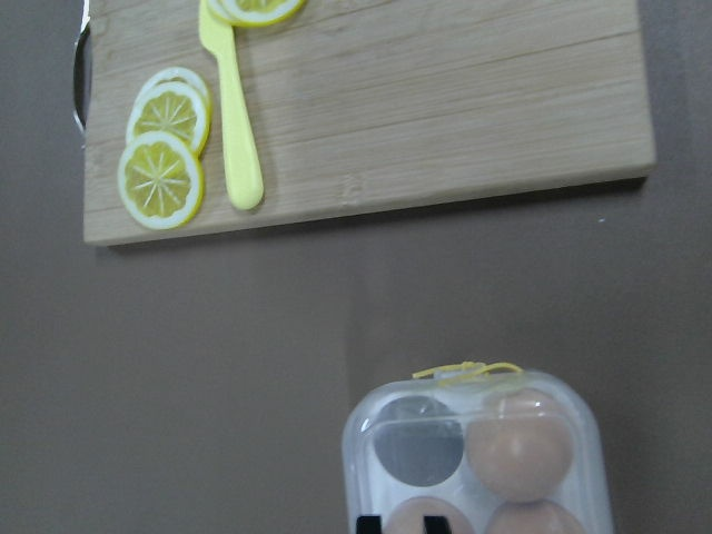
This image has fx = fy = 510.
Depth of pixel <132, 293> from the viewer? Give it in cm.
33.9 cm
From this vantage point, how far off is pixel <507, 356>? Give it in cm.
25.7 cm
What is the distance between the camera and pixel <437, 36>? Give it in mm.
266 mm
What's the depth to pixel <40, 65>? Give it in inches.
15.2 in
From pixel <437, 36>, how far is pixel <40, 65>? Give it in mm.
307 mm
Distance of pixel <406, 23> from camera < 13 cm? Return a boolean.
False
